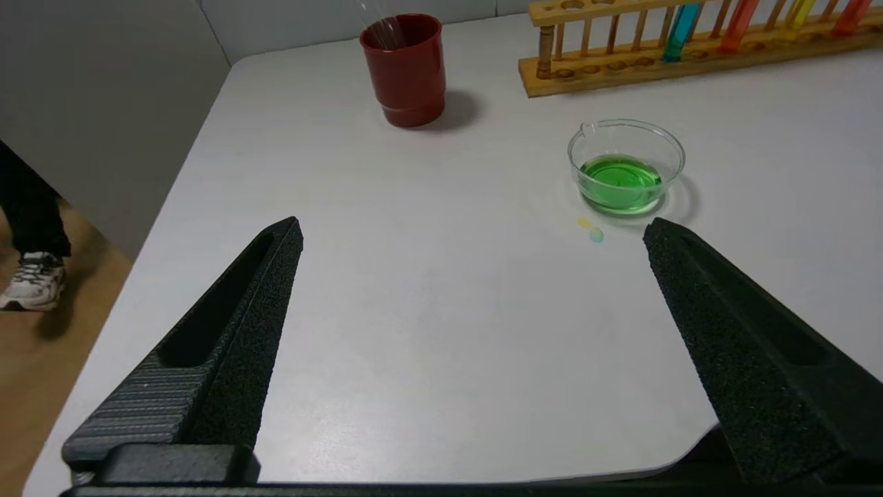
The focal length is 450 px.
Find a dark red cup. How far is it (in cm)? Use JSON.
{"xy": [405, 70], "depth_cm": 42.4}
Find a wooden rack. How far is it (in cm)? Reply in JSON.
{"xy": [614, 64], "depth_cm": 49.4}
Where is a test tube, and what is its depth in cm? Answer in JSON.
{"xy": [679, 40], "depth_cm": 46.5}
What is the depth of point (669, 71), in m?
0.478
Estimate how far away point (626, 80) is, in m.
0.481
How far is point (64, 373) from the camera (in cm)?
121.5
